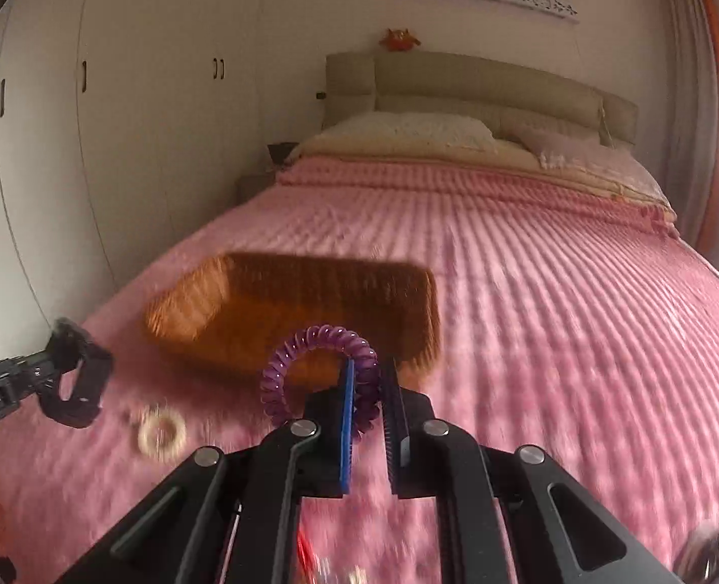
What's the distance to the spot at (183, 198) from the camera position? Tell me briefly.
The spot at (183, 198) sits 128 cm from the camera.
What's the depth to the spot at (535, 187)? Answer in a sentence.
From the viewpoint of this photo, the spot at (535, 187) is 92 cm away.
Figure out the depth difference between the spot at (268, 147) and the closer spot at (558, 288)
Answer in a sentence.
The extra depth of the spot at (268, 147) over the spot at (558, 288) is 143 cm.
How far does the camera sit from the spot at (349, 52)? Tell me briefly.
The spot at (349, 52) is at a depth of 137 cm.
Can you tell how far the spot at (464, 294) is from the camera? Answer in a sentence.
Measured from the camera, the spot at (464, 294) is 41 cm away.
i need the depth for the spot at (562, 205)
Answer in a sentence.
The camera is separated from the spot at (562, 205) by 82 cm.
